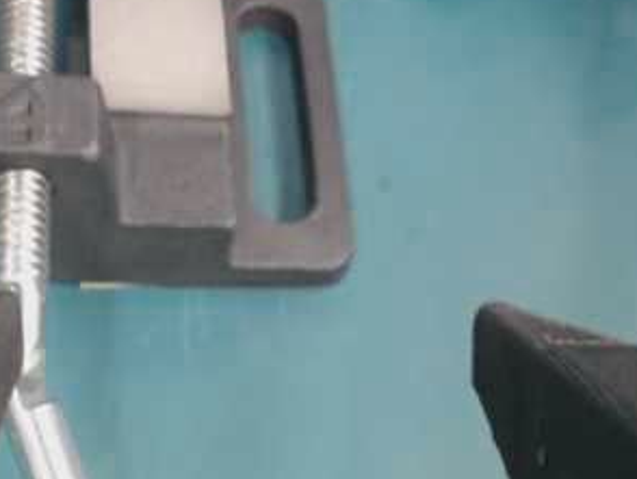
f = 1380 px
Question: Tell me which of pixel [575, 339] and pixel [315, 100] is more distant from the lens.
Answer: Pixel [315, 100].

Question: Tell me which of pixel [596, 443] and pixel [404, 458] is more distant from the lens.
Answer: Pixel [404, 458].

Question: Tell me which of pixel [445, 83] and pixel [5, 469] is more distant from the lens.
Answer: Pixel [445, 83].

